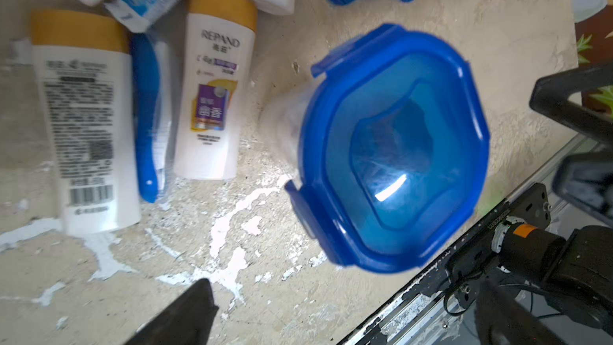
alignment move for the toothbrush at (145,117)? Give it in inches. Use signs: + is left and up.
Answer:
5.0, 1.0
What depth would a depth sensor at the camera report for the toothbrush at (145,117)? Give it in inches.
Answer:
6.7
